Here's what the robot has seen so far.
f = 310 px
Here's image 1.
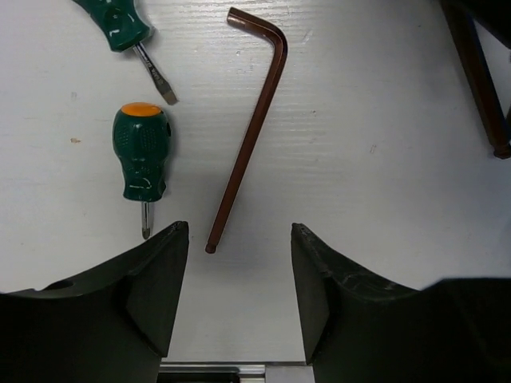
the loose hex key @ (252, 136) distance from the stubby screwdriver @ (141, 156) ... 71 millimeters
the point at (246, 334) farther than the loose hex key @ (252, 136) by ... 71 millimeters
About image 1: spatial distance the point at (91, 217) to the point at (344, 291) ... 212 millimeters
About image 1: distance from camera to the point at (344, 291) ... 69 millimeters
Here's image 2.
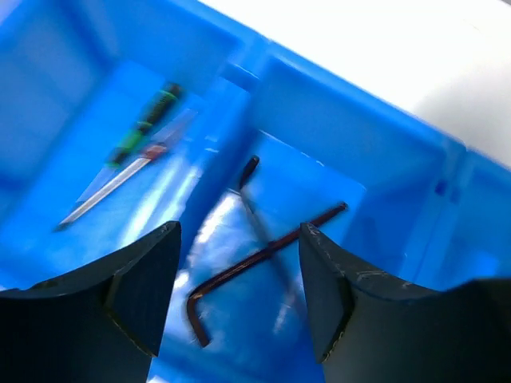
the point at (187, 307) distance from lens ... 265 millimeters
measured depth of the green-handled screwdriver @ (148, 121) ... 285 millimeters
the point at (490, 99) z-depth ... 347 millimeters
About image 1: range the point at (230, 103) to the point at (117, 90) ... 71 millimeters
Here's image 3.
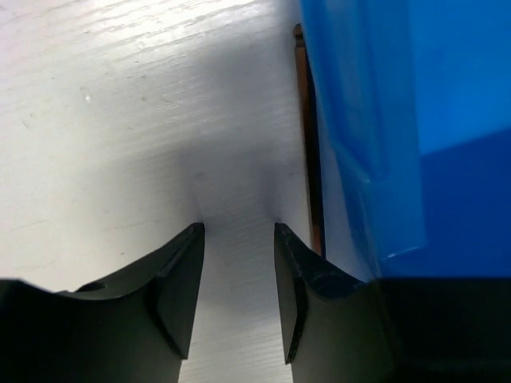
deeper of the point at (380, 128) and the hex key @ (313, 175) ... the hex key @ (313, 175)
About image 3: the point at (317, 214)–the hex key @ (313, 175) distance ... 20 millimeters
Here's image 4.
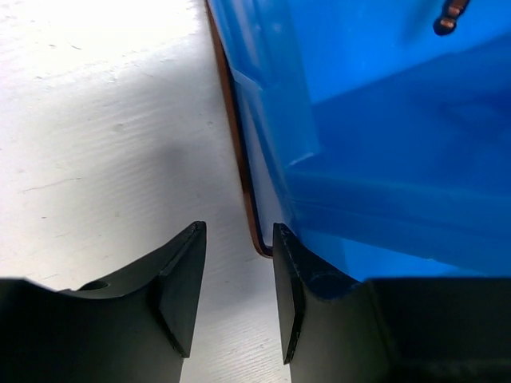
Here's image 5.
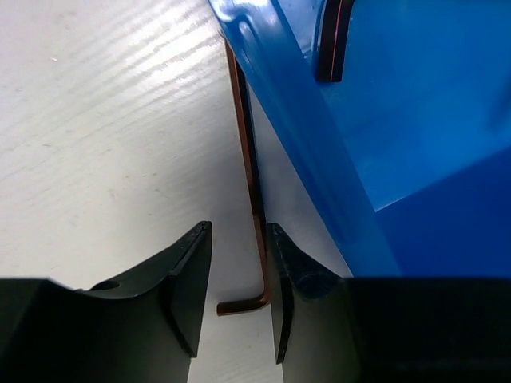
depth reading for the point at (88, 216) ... 156 millimeters
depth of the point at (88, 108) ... 136 millimeters
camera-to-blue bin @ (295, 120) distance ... 89 millimeters
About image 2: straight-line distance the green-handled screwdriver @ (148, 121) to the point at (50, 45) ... 90 millimeters
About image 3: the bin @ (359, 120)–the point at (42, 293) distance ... 77 millimeters
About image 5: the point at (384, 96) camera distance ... 134 millimeters
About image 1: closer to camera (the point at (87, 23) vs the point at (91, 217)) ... the point at (87, 23)
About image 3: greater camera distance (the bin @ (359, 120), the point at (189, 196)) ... the point at (189, 196)
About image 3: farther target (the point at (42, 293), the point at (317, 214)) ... the point at (317, 214)
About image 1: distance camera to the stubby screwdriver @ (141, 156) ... 183 millimeters
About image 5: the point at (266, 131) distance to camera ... 142 millimeters
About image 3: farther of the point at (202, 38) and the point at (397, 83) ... the point at (202, 38)
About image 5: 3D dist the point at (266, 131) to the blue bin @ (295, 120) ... 53 millimeters
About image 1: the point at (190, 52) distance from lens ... 188 millimeters
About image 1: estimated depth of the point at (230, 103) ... 200 millimeters
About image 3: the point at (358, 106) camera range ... 81 millimeters
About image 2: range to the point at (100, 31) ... 261 millimeters
